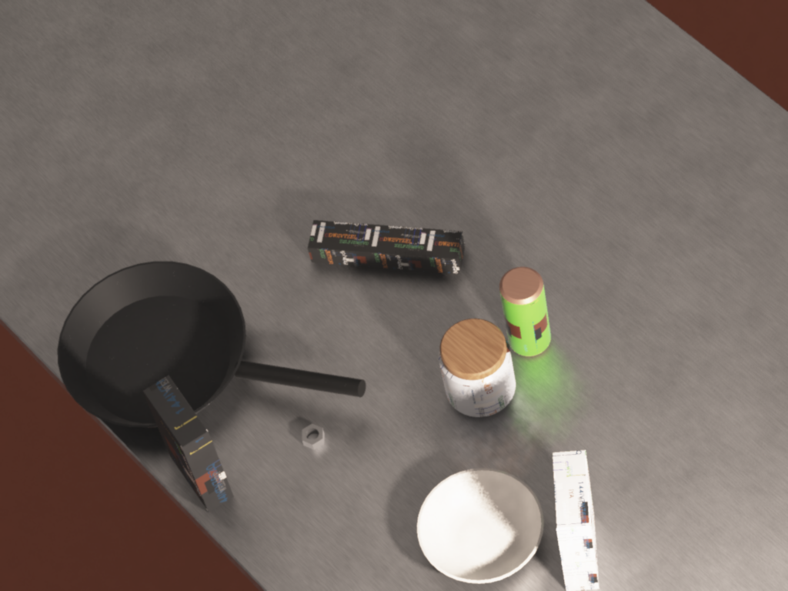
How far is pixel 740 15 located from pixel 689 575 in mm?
1575

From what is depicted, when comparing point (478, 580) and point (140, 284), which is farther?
point (140, 284)

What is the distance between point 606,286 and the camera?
10.636 feet

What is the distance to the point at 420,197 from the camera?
3.345 metres

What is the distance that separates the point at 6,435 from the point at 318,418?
1060 mm

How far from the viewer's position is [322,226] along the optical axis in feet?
10.819

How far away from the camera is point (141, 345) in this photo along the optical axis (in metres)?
3.276

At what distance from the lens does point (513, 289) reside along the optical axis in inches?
122.02

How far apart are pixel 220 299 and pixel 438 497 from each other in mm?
404

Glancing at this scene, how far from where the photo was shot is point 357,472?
315.0cm

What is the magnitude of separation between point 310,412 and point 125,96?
567mm

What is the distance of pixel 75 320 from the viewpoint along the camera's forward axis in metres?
3.271

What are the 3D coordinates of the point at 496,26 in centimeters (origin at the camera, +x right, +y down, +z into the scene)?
(13.8, -36.1, 347.2)

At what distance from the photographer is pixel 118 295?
330.1cm

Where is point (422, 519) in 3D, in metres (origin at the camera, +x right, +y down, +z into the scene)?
(0.033, 0.265, 3.068)

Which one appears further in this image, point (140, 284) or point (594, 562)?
point (140, 284)

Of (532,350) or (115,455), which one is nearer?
(532,350)
